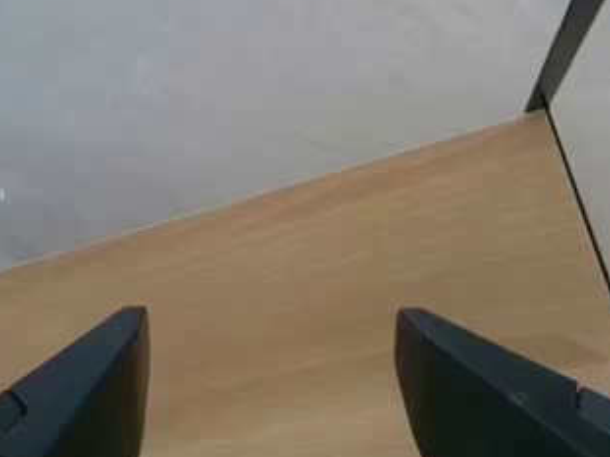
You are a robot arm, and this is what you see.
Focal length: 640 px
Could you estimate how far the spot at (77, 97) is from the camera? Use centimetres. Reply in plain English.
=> Along the camera's viewing axis, the spot at (77, 97) is 40 cm out.
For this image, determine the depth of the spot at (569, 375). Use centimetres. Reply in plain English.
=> From where the picture was taken, the spot at (569, 375) is about 27 cm away.
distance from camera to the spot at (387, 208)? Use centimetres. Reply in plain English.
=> The range from the camera to the spot at (387, 208) is 31 cm.
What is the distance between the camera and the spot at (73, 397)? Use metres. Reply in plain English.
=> The spot at (73, 397) is at a depth of 0.07 m.
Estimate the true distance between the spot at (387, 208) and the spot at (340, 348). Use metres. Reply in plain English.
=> The 3D distance between the spot at (387, 208) and the spot at (340, 348) comes to 0.07 m.
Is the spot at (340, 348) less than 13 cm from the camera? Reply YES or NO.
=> NO.
